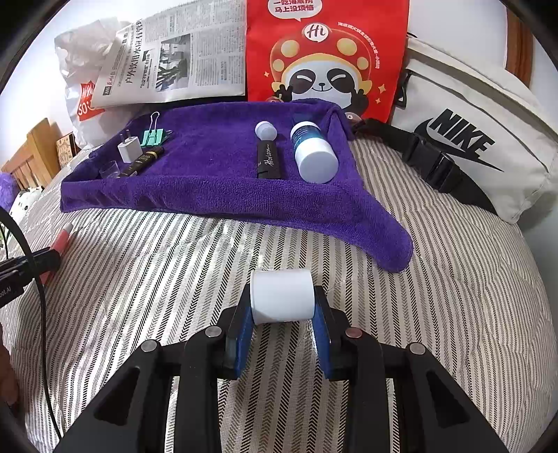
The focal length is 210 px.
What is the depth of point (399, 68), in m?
0.202
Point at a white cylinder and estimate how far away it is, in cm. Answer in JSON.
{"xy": [281, 296], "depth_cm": 10.1}
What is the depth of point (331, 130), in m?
0.227
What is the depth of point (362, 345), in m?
0.069
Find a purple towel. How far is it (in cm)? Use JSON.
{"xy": [223, 147], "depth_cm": 23.7}
